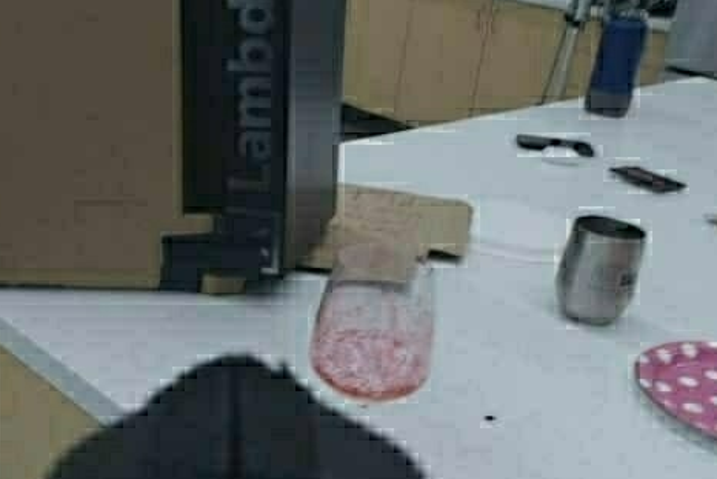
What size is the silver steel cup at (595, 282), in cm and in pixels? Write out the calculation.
Actual size: about 11.7 cm
Endpoints: (587, 323), (610, 219)
Size in pixels = sqrt((610 - 587)^2 + (323 - 219)^2) = 107 px
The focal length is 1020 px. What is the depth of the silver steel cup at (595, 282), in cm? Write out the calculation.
Distance = focal length * actual size / size in pixels = 1020 * 11.7 / 107 = 111.5 cm
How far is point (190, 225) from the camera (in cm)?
103.2
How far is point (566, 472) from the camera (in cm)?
83.5
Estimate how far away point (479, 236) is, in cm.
131.3
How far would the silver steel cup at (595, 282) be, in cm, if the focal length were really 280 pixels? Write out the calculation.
Distance = focal length * actual size / size in pixels = 280 * 11.7 / 107 = 30.6 cm
